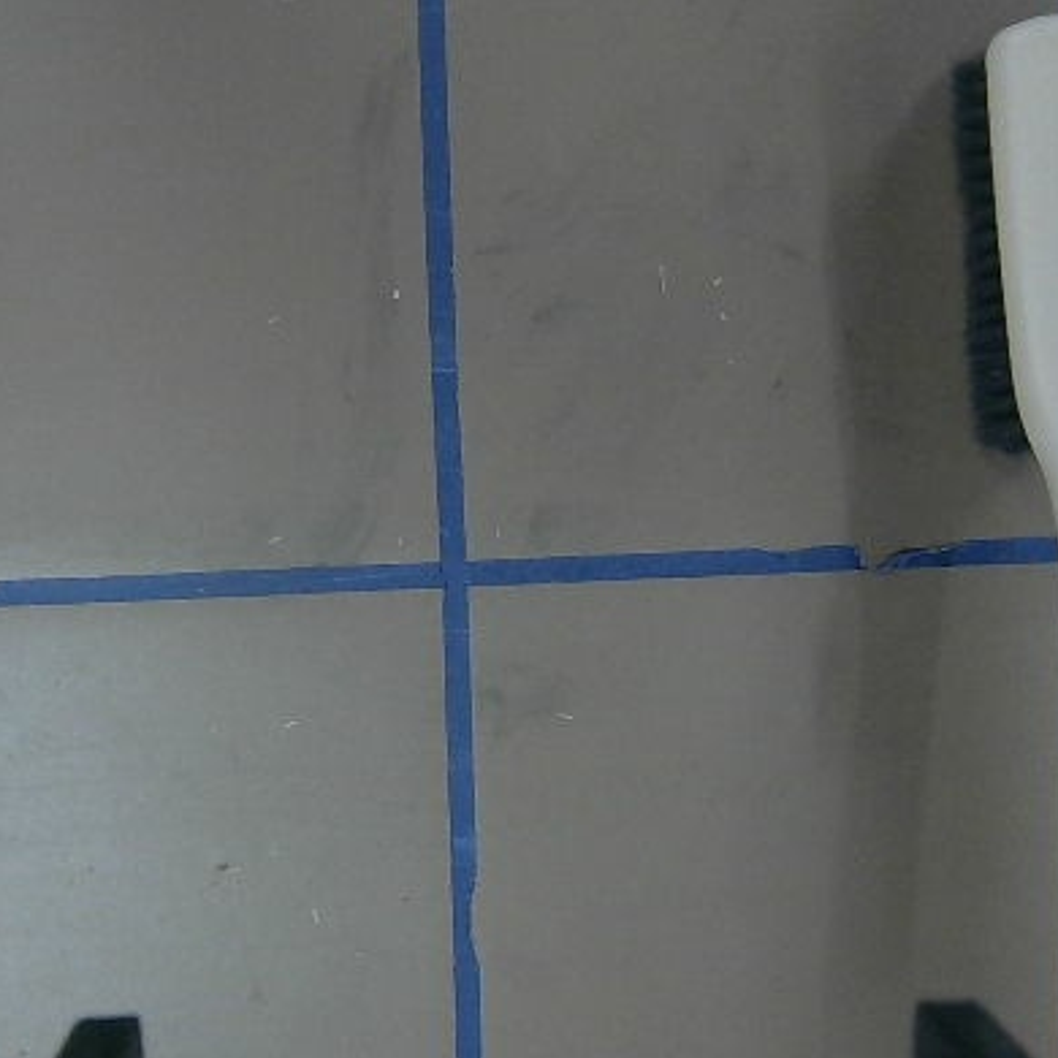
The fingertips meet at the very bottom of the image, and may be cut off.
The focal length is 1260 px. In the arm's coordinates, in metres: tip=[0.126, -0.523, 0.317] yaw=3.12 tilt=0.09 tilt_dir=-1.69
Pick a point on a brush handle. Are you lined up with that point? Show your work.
Brush handle: at (1056, 185)
Spot straight below the gripper: (458, 724)
Offset right in the image: about 0.201 m
Offset up in the image: about 0.182 m
Image right, in the arm's axes = (cos(yaw), sin(yaw)) = (cos(3.12), sin(3.12)) = (-1.000, 0.022)
Image up, in the arm's axes = (-sin(yaw), cos(yaw)) = (-0.022, -1.000)
Move = offset right * image right + offset up * image up = 0.201 * (-1.000, 0.022) + 0.182 * (-0.022, -1.000) = (-0.205, -0.178) m
Goal = tip + move = (0.126, -0.523) + (-0.205, -0.178) = (-0.079, -0.701) m
Distance to move = sqrt((-0.205)^2 + (-0.178)^2) = 0.271 m
Lined up (within 0.02 m)? 0.271 >= 0.02, so no
